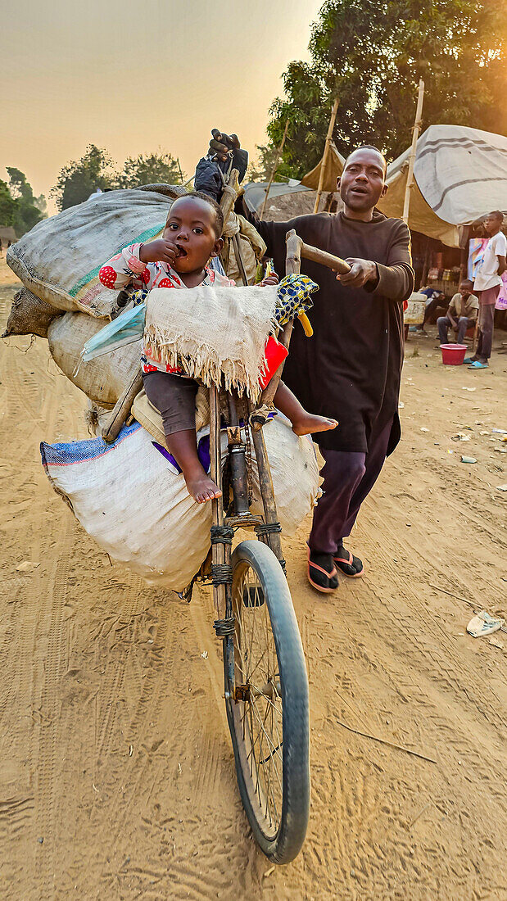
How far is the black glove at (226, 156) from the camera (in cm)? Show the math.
Endpoints: (212, 130), (245, 176)
Real size ≈ 22.8 cm
Apparent size = √((245 - 212)² + (176 - 130)²) = 57 px
Focal length ≈ 560 px
Distance = focal length × real size / apparent size = 560 × 22.8 / 57 = 224.0 cm
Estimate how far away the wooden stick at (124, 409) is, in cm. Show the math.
Endpoints: (141, 369), (105, 441)
Real size ≈ 29.9 cm
Apparent size = √((141 - 105)² + (441 - 369)²) = 80 px
Distance = focal length × real size / apparent size = 560 × 29.9 / 80 = 209.3 cm
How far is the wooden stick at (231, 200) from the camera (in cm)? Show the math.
Endpoints: (237, 171), (224, 223)
Real size ≈ 20.0 cm
Apparent size = √((237 - 224)² + (223 - 171)²) = 54 px
Distance = focal length × real size / apparent size = 560 × 20.0 / 54 = 207.4 cm
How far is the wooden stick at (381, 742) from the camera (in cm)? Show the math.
Endpoints: (336, 723), (436, 762)
Real size ≈ 38.8 cm
Apparent size = √((436 - 336)² + (762 - 723)²) = 107 px
Distance = focal length × real size / apparent size = 560 × 38.8 / 107 = 203.1 cm
